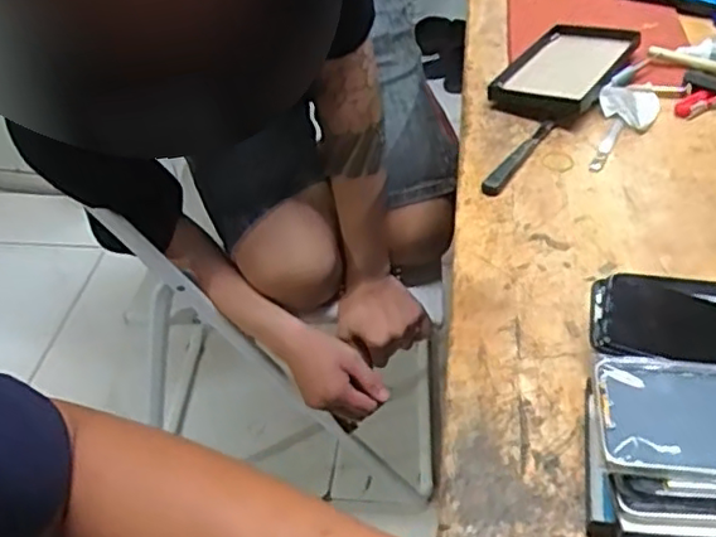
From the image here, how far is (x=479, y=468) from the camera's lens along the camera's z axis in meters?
0.433

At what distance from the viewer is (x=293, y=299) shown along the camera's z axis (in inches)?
35.28

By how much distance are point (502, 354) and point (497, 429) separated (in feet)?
0.197

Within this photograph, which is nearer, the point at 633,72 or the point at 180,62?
the point at 633,72

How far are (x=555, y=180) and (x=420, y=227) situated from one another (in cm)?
29.3

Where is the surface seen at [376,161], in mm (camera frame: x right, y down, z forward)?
(20, -113, 807)

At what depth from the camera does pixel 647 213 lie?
0.601 meters

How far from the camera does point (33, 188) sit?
1679 mm

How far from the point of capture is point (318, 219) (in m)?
0.860

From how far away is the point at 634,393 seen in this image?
0.419 m

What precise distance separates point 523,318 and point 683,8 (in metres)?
0.532

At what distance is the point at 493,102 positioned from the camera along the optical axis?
0.716 meters

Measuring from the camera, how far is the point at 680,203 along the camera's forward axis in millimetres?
611

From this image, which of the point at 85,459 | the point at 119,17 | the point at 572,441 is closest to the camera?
the point at 85,459

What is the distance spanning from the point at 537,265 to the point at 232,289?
41.5cm

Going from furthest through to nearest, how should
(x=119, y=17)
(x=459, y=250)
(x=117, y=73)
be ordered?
(x=117, y=73), (x=119, y=17), (x=459, y=250)

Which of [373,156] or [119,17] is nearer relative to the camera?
[373,156]

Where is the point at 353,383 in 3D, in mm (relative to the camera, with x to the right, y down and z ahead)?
(-4, 129, 842)

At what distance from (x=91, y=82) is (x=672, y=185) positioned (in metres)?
1.066

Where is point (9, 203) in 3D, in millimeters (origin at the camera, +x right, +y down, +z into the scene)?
(-740, -137, 1657)

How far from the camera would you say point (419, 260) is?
0.974m

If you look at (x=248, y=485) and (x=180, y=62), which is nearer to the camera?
(x=248, y=485)
